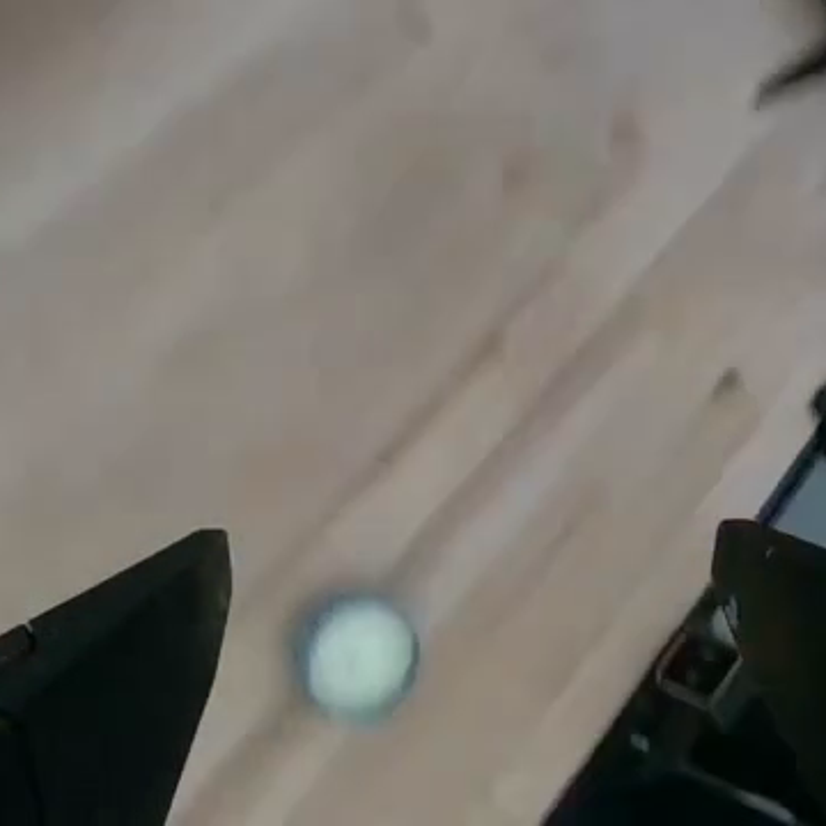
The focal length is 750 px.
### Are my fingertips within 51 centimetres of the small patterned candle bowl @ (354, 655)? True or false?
true

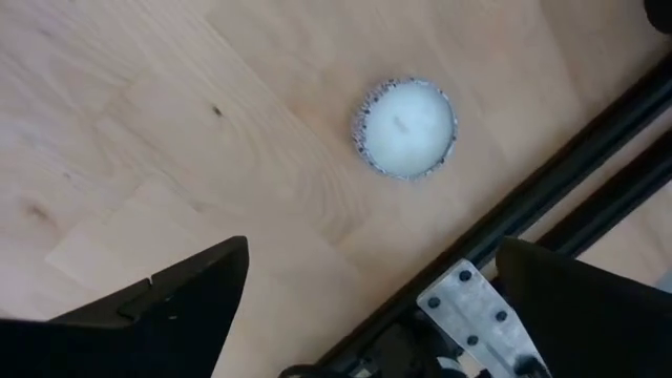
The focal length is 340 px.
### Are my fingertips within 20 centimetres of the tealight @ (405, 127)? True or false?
true

